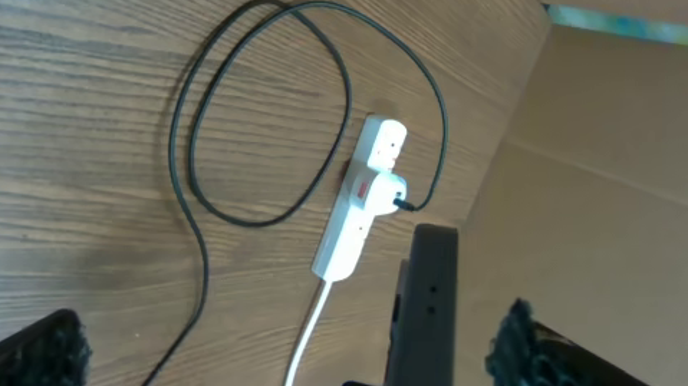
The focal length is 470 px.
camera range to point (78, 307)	358 millimeters
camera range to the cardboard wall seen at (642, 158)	742 millimeters
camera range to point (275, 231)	502 millimeters
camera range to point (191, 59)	346 millimeters
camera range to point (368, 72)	511 millimeters
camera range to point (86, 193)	325 millimeters
